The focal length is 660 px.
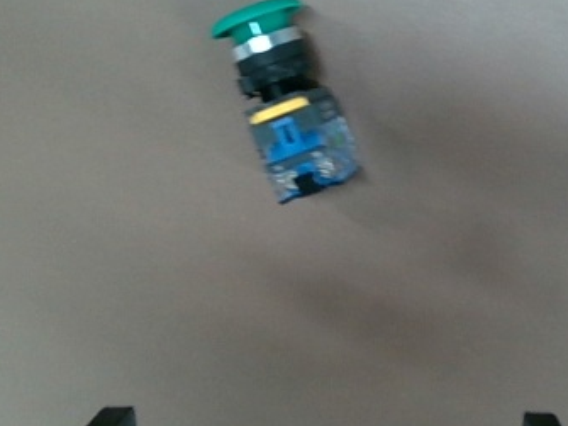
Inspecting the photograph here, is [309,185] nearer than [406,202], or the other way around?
[309,185]

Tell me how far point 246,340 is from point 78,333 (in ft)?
0.303

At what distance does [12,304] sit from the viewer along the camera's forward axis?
368mm

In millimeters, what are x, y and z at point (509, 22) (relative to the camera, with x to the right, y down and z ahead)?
(91, -77, 254)

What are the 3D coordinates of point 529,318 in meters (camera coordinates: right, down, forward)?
(0.110, 0.047, 0.283)

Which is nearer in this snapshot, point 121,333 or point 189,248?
point 189,248

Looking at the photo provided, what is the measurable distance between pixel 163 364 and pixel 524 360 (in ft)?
0.590

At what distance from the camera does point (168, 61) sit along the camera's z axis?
305mm

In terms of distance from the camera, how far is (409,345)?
304 mm

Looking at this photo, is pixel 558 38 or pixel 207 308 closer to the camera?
pixel 558 38

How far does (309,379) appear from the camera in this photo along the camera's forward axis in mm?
325

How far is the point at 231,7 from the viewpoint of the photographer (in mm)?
289

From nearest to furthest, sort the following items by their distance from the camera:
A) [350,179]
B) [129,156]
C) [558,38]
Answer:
[558,38], [350,179], [129,156]

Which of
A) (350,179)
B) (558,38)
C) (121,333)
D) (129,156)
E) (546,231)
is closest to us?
(558,38)

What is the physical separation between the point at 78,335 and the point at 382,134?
19.3cm

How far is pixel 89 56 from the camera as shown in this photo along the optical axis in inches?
12.44

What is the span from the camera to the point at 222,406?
0.345 metres

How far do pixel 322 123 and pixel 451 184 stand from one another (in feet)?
0.213

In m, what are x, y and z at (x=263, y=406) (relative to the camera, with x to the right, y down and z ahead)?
(-0.009, 0.097, 0.338)

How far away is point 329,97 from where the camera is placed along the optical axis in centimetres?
27.8

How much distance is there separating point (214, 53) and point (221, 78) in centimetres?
1.1

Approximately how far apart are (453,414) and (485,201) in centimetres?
10.6

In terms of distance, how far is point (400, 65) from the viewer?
0.893 ft
